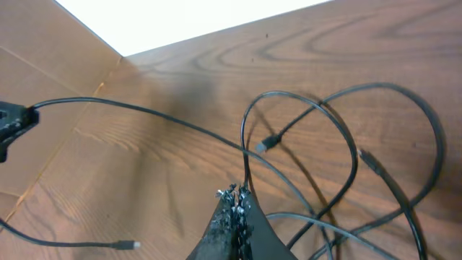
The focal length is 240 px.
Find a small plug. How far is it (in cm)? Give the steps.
Location: (271, 140)
Endpoints: (257, 150), (278, 136)
Apparent size = √((278 - 257)² + (150 - 136)²) = 25 px
Real size ≈ 3.5 cm
Distance from the camera = focal length × real size / apparent size = 240 × 3.5 / 25 = 33.6 cm
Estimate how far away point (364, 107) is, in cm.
26.9
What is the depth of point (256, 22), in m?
0.493
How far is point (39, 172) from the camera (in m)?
0.772
